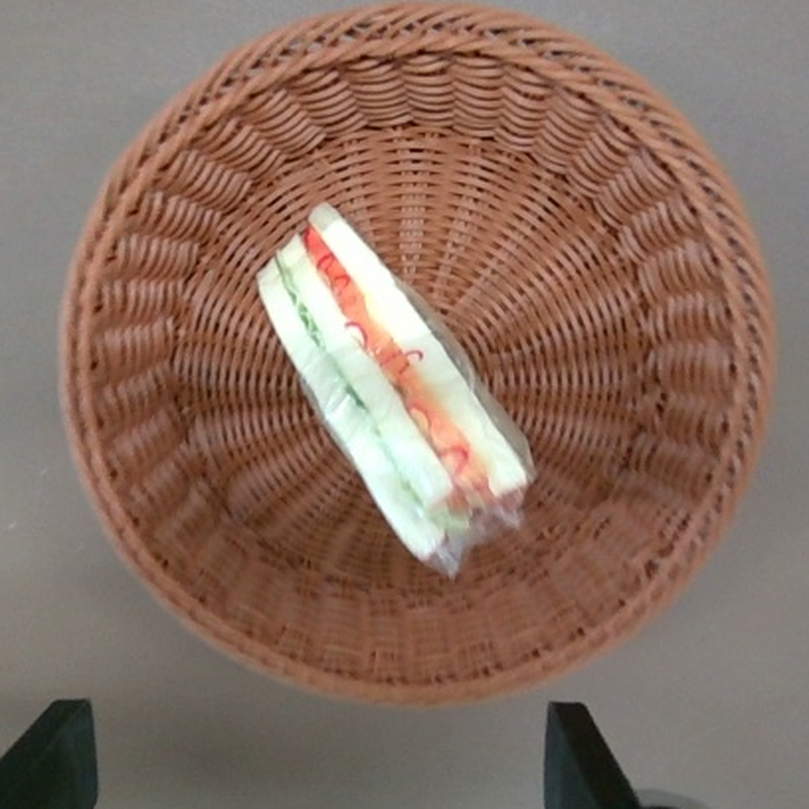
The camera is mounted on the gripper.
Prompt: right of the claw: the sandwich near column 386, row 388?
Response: Yes.

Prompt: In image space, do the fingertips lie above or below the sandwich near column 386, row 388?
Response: Below.

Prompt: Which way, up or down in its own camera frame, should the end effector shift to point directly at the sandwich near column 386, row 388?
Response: Up.

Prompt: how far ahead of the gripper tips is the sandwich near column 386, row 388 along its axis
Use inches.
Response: 4.5 inches.

